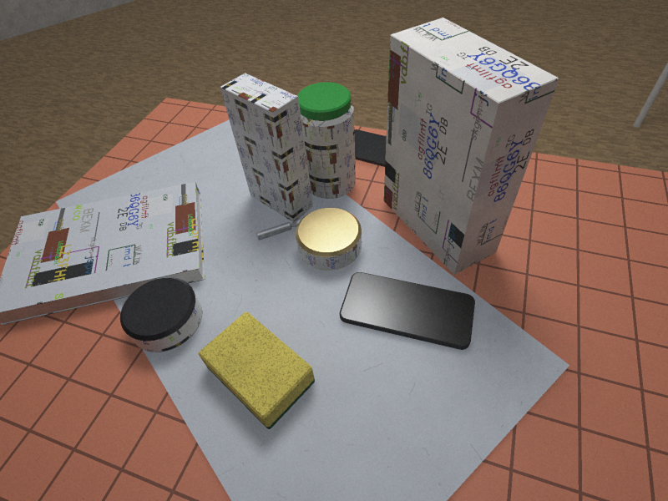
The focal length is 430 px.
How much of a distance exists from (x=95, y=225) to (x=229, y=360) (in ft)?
1.009

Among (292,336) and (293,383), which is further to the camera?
(292,336)

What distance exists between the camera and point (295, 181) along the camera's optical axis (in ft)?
1.839

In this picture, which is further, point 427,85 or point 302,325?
point 302,325

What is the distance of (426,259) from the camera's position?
549mm

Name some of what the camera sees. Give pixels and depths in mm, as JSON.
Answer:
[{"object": "can", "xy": [161, 314], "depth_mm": 478}, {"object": "phone", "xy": [409, 310], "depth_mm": 493}, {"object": "box", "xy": [459, 137], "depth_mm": 413}]

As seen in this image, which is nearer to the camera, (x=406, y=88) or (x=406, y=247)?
(x=406, y=88)

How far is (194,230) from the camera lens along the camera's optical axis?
22.60 inches

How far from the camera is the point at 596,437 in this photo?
40.4 cm

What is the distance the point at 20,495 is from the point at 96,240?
0.298 meters

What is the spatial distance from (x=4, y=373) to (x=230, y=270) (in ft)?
0.894

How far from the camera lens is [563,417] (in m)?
0.418

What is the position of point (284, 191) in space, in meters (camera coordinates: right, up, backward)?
(-0.066, 0.078, -0.565)

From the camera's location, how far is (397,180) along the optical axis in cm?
56.2

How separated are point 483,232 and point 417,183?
0.096 meters

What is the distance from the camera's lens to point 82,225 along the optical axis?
1.947 ft

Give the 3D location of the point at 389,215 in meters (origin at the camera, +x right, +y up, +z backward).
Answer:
(0.079, 0.049, -0.606)

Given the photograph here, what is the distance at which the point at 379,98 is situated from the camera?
219.9 centimetres
